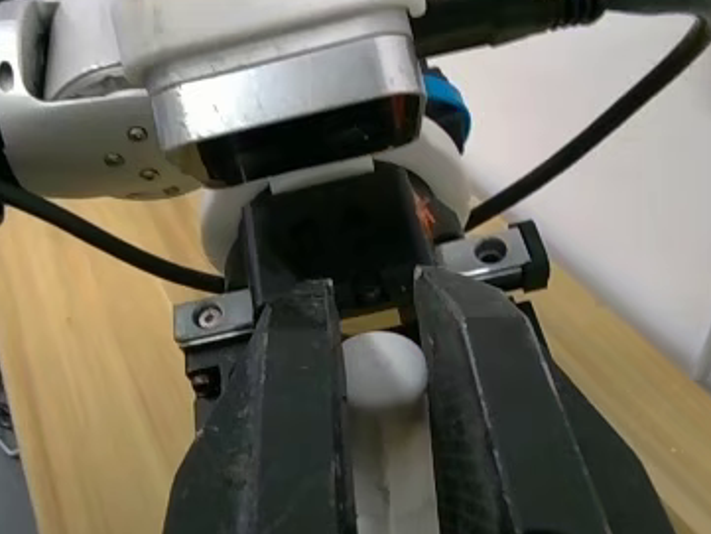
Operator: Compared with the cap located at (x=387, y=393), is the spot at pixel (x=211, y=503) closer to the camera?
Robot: Yes
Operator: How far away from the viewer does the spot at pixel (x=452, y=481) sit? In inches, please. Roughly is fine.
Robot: 3 in
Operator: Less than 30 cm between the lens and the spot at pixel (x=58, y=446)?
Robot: No
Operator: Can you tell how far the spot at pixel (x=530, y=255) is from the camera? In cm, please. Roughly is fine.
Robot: 16 cm
